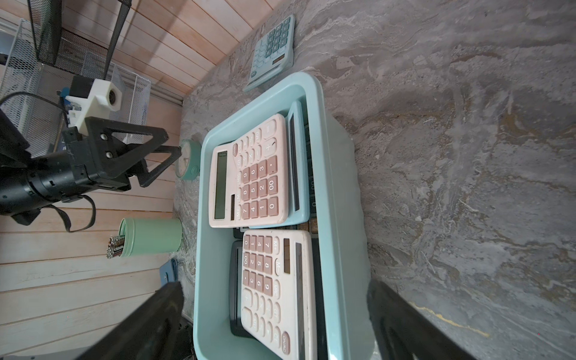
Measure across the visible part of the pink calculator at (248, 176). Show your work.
Actual size ≈ 12.0 cm
Edge pixels: (248, 131), (248, 226)
Size in the image = 226 - 131 = 95 px
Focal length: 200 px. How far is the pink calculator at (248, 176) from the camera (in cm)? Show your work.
Depth = focal length × actual size / size in the image = 200 × 12.0 / 95 = 25.3 cm
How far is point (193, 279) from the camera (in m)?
0.585
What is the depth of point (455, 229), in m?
0.215
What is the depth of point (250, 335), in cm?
26.6
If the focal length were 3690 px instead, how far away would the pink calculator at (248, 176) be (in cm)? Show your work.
Depth = focal length × actual size / size in the image = 3690 × 12.0 / 95 = 466.1 cm
